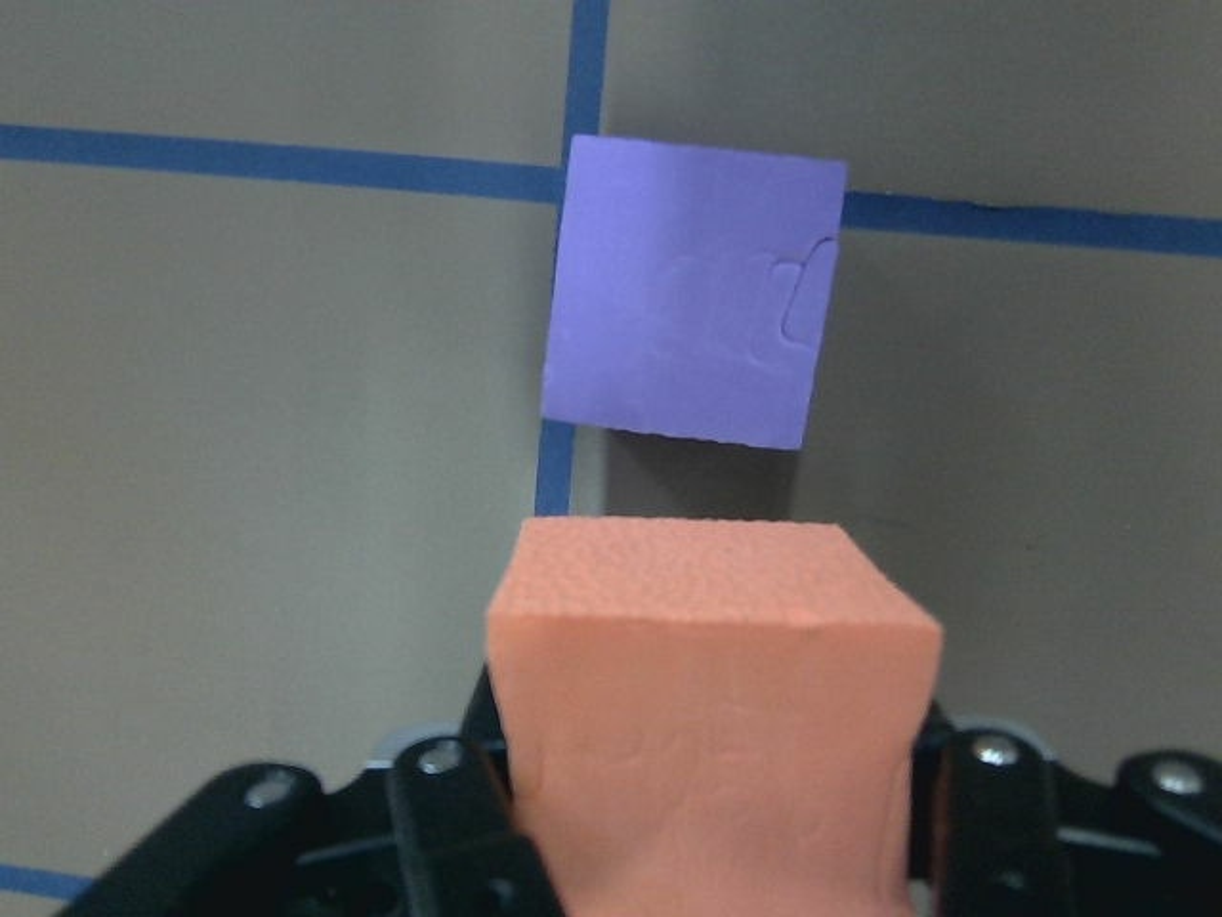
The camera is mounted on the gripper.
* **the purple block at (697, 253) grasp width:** 5.7 cm
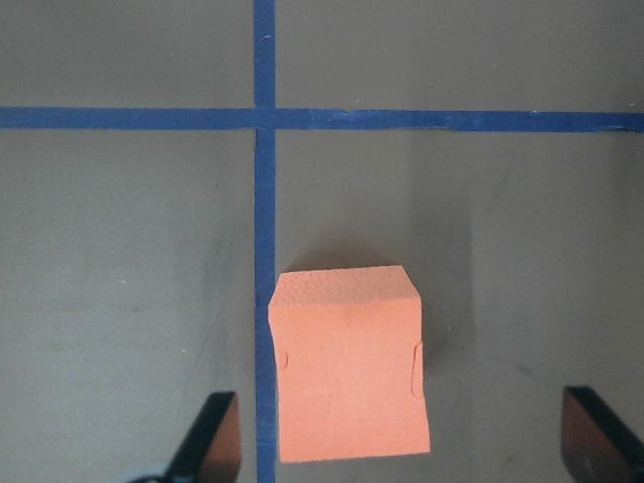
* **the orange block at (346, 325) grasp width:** 5.5 cm
